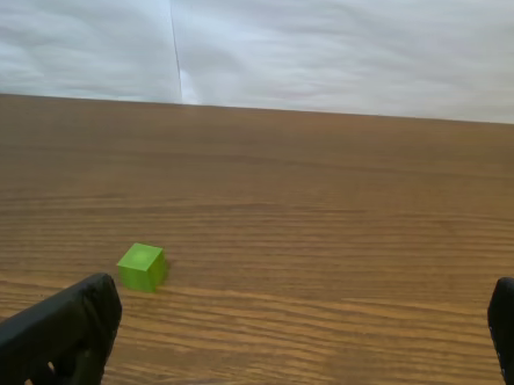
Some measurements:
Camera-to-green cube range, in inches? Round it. 12 inches
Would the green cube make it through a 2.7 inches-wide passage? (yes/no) yes
